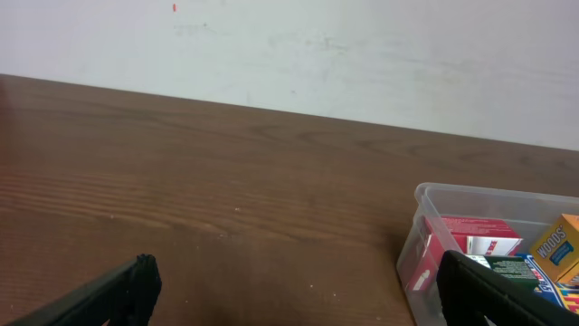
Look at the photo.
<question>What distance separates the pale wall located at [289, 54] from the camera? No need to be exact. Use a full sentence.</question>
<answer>From the viewpoint of this photo, the pale wall located at [289, 54] is 55 cm away.</answer>
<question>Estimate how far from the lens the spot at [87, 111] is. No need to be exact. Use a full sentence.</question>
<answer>The spot at [87, 111] appears at a camera distance of 49 cm.</answer>
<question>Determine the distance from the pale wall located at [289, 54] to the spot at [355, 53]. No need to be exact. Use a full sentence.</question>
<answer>The real-world distance between the pale wall located at [289, 54] and the spot at [355, 53] is approximately 12 cm.</answer>
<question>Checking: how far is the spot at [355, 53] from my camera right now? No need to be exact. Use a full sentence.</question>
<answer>Seen from the camera, the spot at [355, 53] lies at a depth of 55 cm.</answer>
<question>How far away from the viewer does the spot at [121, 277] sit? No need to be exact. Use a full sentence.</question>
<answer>Relative to the camera, the spot at [121, 277] sits at a depth of 8 cm.</answer>
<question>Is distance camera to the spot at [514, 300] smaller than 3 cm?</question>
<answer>No.</answer>
